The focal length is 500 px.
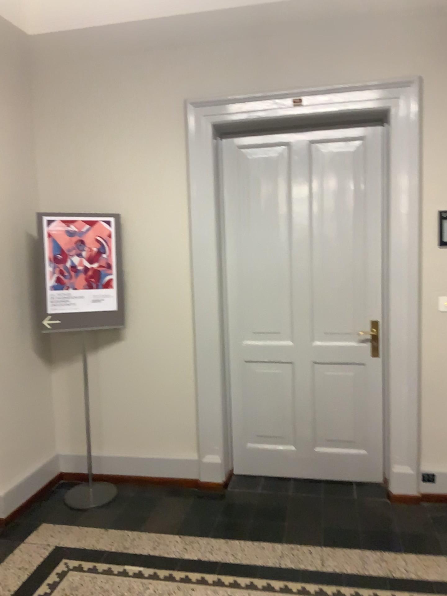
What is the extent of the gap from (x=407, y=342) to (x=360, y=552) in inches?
46.2

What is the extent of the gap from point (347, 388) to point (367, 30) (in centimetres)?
218

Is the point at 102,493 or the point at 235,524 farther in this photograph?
the point at 102,493

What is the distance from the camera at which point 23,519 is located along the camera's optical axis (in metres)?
2.90

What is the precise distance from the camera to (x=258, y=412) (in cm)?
339

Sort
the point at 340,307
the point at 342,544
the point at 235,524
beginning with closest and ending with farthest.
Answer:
the point at 342,544, the point at 235,524, the point at 340,307

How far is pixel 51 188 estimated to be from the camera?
11.0 feet

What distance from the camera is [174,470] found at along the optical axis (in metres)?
3.31

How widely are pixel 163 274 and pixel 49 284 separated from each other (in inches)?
27.9

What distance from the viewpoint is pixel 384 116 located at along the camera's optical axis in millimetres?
2881

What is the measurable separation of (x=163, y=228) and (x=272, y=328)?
977 millimetres

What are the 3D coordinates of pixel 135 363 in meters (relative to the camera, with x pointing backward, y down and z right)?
(-3.35, 0.48, -0.59)

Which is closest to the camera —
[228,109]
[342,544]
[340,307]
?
[342,544]

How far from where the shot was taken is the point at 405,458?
3.07m

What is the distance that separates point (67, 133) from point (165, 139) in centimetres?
68

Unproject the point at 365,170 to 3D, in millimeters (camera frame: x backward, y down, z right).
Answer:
(-3109, -760, 894)

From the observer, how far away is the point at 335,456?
3.31 metres

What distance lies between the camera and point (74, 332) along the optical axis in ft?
11.1

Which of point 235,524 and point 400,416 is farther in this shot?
point 400,416

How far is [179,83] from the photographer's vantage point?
312 centimetres

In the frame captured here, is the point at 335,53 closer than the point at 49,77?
Yes

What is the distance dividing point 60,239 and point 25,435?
1.26 m

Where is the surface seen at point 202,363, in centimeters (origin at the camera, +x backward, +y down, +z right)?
(-318, 46, -13)
